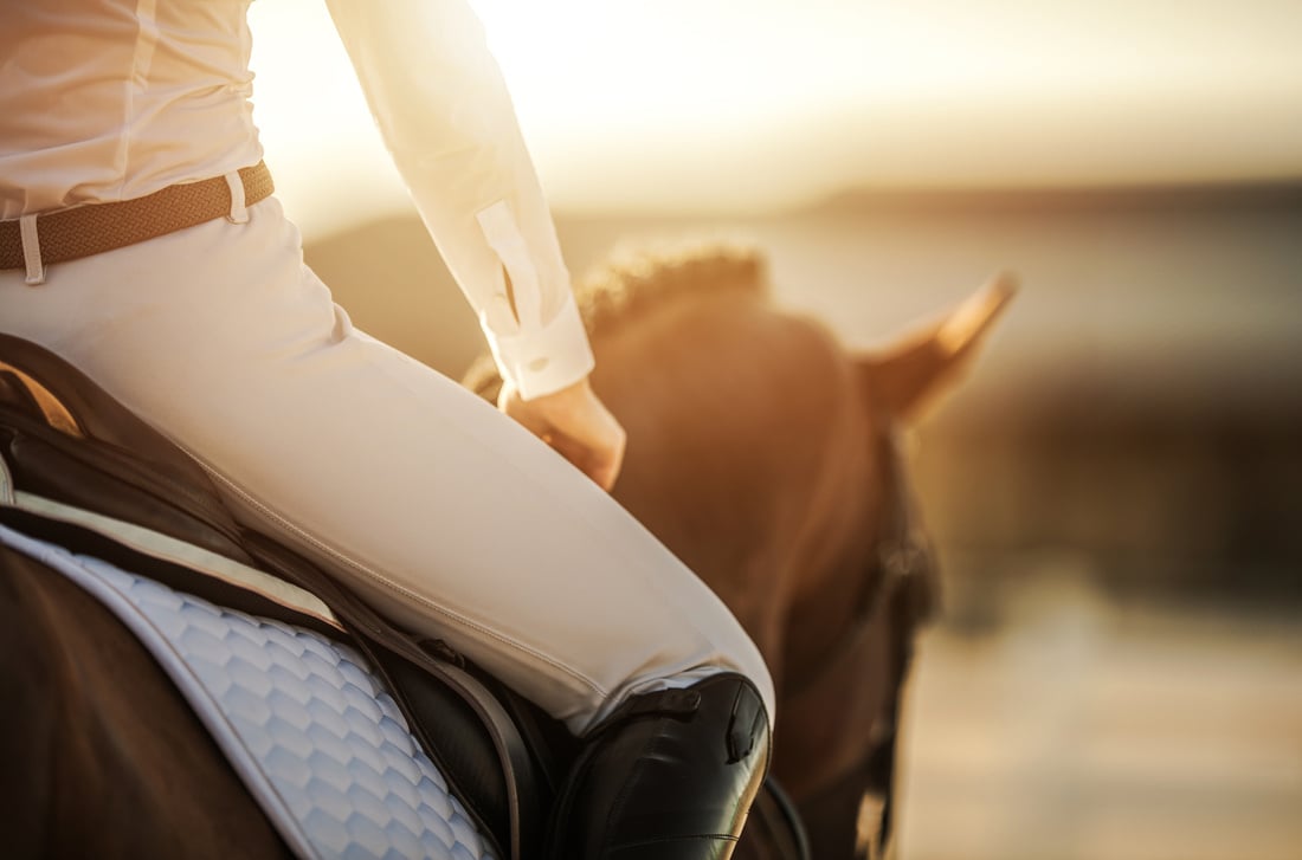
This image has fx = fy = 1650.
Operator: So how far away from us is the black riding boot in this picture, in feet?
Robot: 4.0 ft.
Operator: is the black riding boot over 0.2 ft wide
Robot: Yes.
